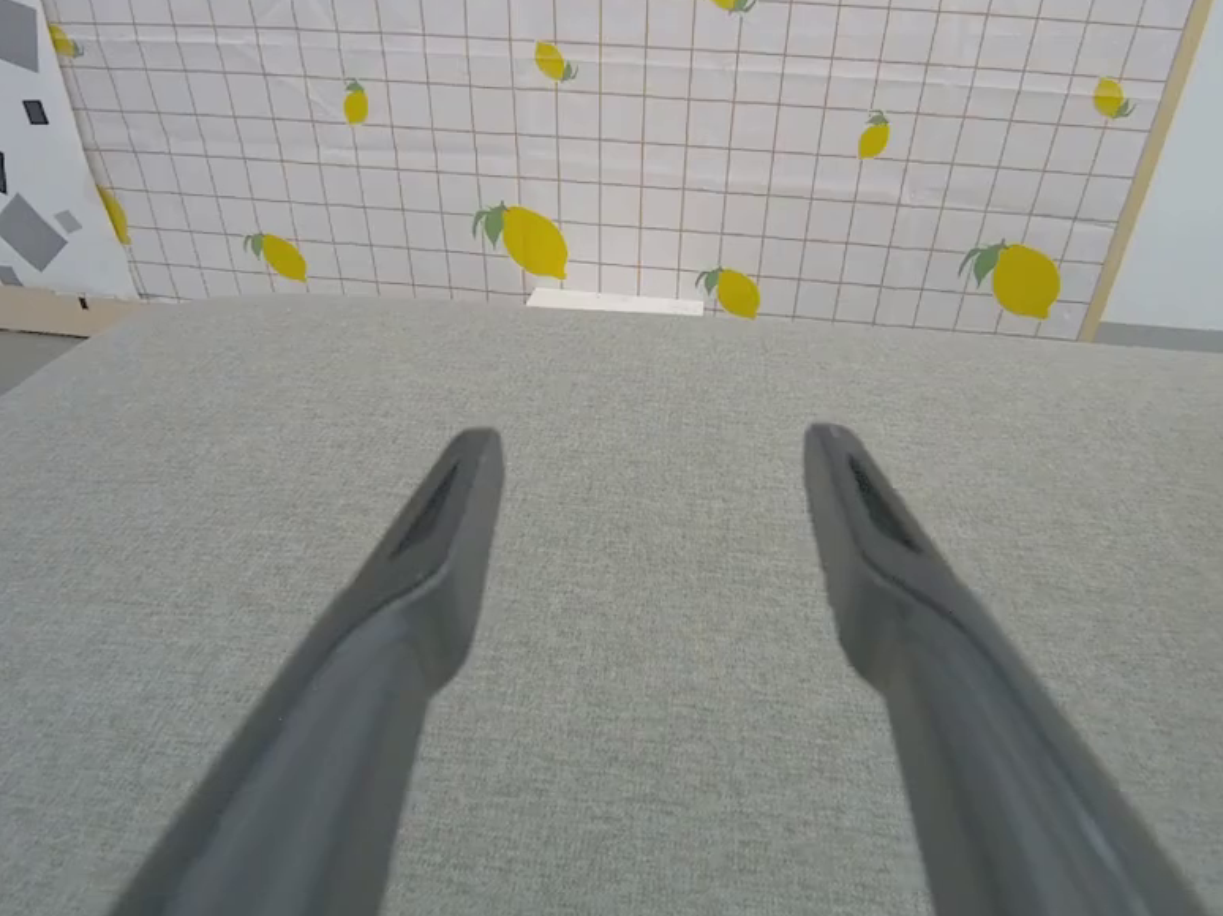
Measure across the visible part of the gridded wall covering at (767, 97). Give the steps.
Actual span ≈ 122.4 cm
Endpoints: (73, 97), (1160, 97)
Apparent span = 1160 − 73 = 1087 px
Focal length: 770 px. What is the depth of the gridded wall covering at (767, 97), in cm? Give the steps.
Distance = focal length × actual span ÷ apparent span = 770 × 122.4 ÷ 1087 = 86.7 cm
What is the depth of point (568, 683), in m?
0.221
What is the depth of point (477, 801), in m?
0.193
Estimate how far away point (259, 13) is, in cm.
84.1
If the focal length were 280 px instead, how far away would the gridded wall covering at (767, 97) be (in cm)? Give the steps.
Distance = focal length × actual span ÷ apparent span = 280 × 122.4 ÷ 1087 = 31.5 cm
